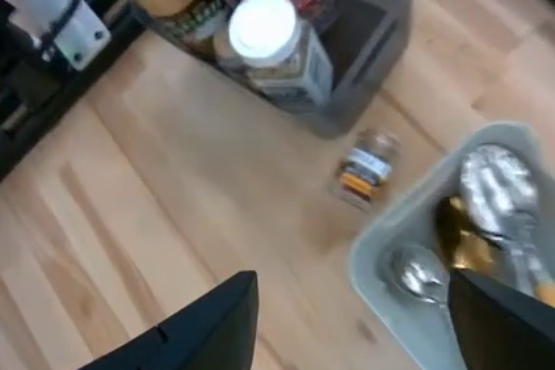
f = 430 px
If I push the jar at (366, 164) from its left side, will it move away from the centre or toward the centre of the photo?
away from the centre
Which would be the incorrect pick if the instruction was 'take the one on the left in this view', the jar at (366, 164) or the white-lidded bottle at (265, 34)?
the jar
